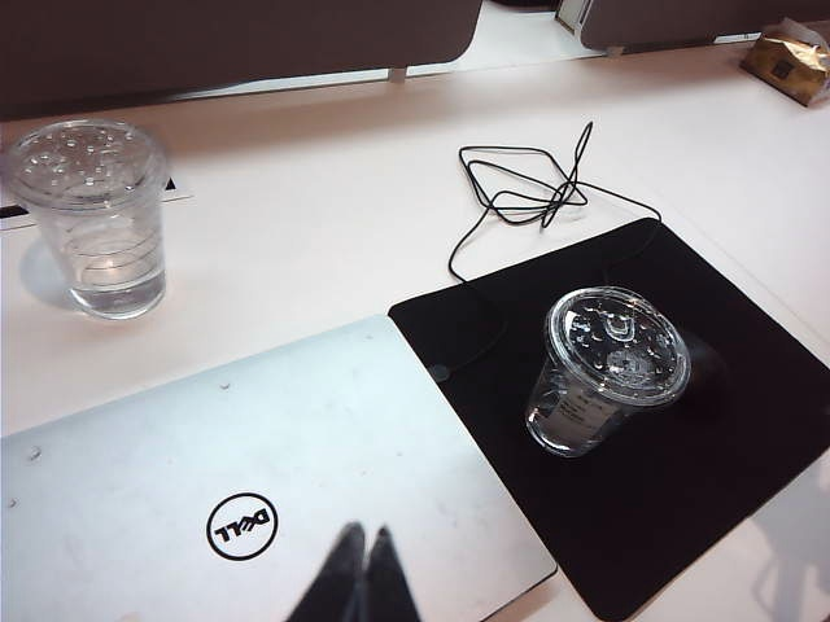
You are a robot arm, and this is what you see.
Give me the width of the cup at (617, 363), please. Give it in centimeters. 11.1 cm
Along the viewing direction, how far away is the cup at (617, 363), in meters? 0.371 m
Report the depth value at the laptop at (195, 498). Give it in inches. 14.1 in
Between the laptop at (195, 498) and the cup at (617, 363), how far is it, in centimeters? 27.3 cm
